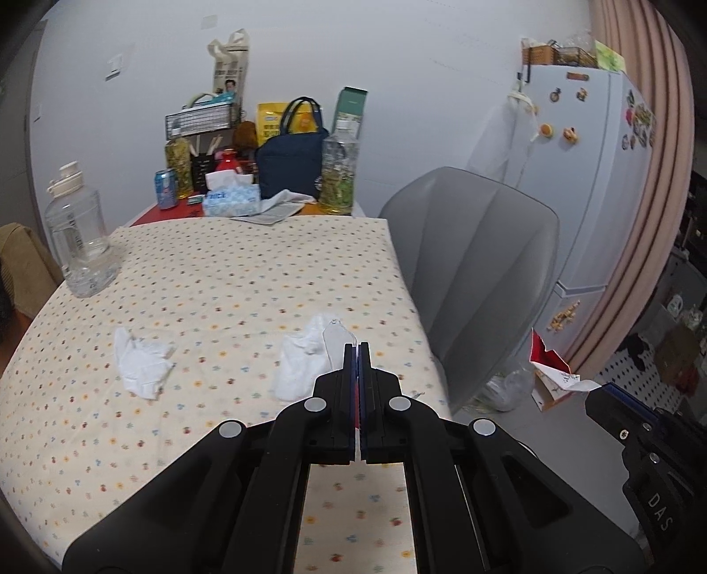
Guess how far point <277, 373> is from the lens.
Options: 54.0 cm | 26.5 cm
26.5 cm

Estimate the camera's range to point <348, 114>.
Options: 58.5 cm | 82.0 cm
82.0 cm

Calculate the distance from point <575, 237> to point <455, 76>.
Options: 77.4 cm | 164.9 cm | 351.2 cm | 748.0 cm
77.4 cm

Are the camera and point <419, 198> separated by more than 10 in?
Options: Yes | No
Yes

